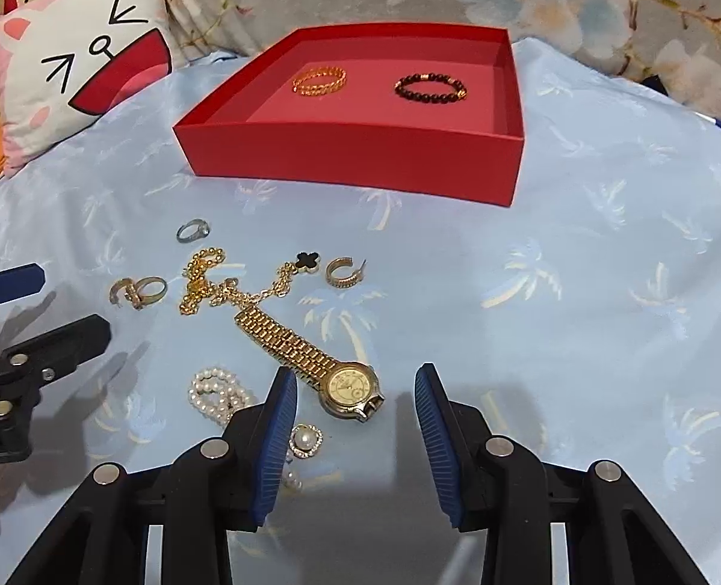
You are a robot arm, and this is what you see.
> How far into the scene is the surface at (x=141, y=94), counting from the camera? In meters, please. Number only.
0.444
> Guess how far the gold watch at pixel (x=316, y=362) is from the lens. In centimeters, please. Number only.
15.3
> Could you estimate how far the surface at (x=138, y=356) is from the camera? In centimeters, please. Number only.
16.2
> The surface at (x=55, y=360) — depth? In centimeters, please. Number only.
10.5
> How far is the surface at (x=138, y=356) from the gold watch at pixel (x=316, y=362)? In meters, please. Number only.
0.094
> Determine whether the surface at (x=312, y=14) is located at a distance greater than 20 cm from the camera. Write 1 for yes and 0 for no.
1
